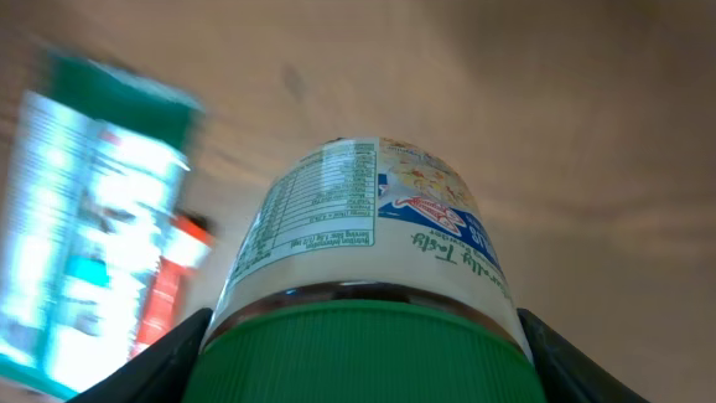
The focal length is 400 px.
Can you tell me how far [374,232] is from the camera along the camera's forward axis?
76mm

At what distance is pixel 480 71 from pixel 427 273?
25.4 centimetres

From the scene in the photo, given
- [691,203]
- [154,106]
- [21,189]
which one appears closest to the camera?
[691,203]

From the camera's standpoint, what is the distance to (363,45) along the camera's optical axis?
0.30m

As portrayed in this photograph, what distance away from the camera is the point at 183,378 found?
0.231 ft

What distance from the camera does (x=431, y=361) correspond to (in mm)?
59

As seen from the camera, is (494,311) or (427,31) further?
(427,31)

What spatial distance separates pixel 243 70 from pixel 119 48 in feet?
0.35

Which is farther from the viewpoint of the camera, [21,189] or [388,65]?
[21,189]

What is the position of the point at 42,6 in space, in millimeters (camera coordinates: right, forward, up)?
(-261, 330, 161)

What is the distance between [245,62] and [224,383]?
0.29m

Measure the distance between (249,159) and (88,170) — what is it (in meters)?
0.13

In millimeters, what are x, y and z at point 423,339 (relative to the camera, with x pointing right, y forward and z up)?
(10, 61, -21)

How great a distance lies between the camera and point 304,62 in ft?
1.00

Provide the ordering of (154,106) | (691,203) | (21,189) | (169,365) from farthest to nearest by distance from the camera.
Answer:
(21,189) → (154,106) → (691,203) → (169,365)

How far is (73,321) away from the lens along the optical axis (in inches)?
13.70

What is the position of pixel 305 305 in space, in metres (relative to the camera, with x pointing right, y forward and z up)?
(-0.008, 0.065, -0.017)

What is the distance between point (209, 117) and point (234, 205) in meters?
0.07

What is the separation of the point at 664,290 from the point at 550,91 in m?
0.17

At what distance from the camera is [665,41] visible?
0.27 meters

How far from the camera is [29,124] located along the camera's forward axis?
1.136 ft

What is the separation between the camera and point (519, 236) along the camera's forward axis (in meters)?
0.30

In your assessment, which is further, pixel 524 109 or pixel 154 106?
pixel 154 106
